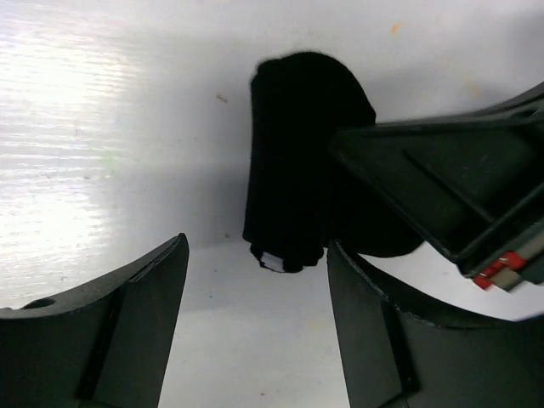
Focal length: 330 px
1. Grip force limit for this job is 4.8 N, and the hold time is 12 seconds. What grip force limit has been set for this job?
4.8 N
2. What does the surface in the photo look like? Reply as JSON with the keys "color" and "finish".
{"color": "whitish grey", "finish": "slightly shiny"}
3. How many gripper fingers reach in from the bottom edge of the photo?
Two
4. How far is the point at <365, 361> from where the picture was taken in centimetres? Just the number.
9.0
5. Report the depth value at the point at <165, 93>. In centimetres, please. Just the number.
16.2
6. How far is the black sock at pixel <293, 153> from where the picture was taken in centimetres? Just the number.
18.0
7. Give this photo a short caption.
Dark folded item between gripper parts
